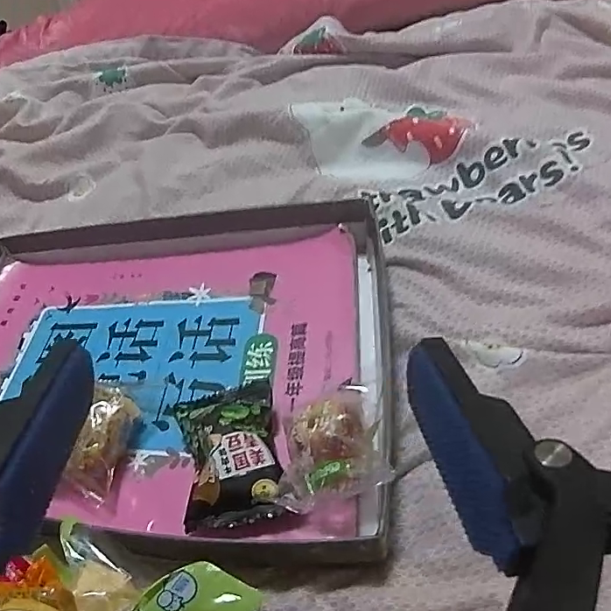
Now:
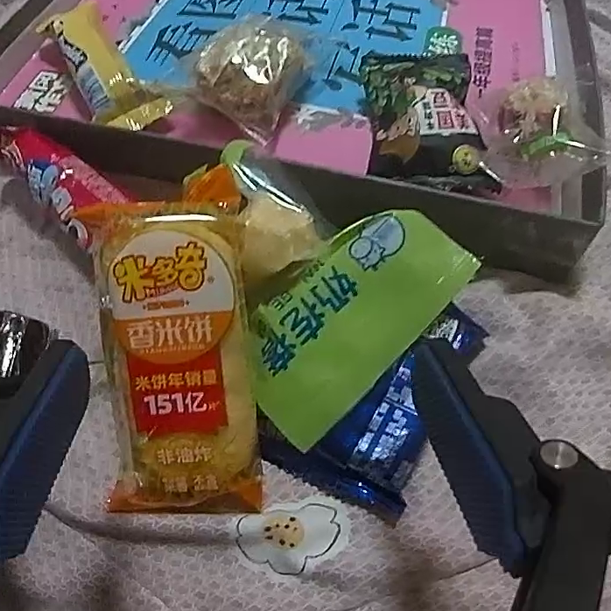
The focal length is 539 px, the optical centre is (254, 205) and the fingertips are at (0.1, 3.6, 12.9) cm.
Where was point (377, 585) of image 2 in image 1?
out of view
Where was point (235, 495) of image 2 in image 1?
out of view
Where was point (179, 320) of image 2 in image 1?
out of view
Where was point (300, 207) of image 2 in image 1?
[119, 570]
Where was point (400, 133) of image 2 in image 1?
[205, 480]
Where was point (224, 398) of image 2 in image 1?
out of view
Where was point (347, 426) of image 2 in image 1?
out of view
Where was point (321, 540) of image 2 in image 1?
out of view
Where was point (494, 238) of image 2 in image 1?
[296, 558]
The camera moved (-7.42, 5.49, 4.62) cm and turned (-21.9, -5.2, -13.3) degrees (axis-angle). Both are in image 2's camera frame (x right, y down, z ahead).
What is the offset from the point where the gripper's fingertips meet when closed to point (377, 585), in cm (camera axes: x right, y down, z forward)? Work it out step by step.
In image 1: out of view, so can't triangulate
Depth ≈ 12.4 cm
Right of the camera ≈ 3.6 cm
Down from the camera ≈ 11.0 cm
Offset = (right, down, depth) - fingertips = (3.6, 11.0, 12.4) - (0.1, 3.6, 12.9) = (3.5, 7.4, -0.5) cm
Is that point where the fingertips would close? no
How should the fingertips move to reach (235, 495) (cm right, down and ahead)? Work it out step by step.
In image 1: out of view, so can't triangulate
Depth ≈ 14.0 cm
Right of the camera ≈ -0.6 cm
Down from the camera ≈ 8.4 cm
Offset = (right, down, depth) - fingertips = (-0.6, 8.4, 14.0) - (0.1, 3.6, 12.9) = (-0.7, 4.8, 1.1) cm
Is that point where the fingertips would close? no
